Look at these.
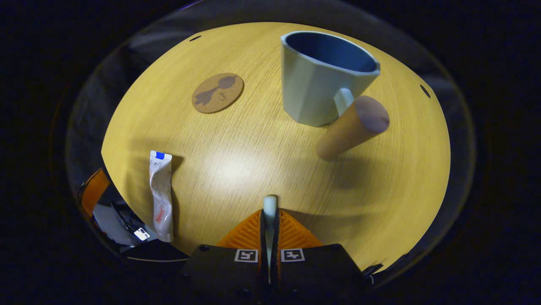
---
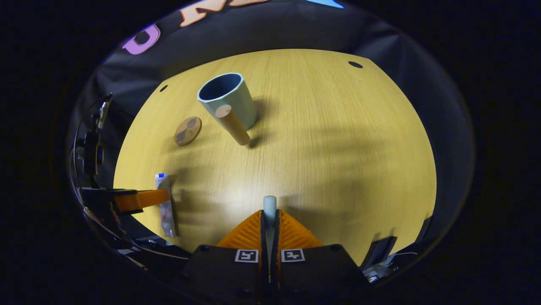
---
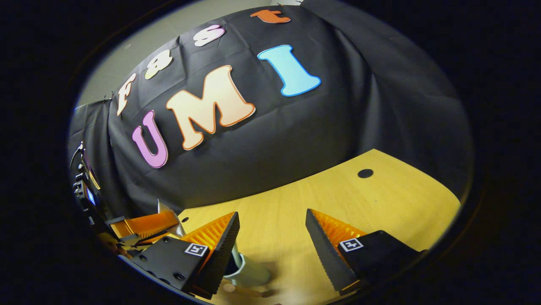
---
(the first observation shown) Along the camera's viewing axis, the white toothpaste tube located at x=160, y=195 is 125 millimetres out.
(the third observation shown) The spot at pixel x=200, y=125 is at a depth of 536 millimetres.
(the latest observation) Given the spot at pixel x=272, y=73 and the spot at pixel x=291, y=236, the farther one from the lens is the spot at pixel x=272, y=73.
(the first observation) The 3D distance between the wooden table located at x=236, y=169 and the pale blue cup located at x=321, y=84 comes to 126 millimetres.
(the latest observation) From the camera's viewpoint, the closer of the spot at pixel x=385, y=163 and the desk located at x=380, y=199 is the desk located at x=380, y=199.
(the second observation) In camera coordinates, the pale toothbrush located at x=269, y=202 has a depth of 132 millimetres.
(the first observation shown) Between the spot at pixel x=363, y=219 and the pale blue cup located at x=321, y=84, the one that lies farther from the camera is the spot at pixel x=363, y=219.
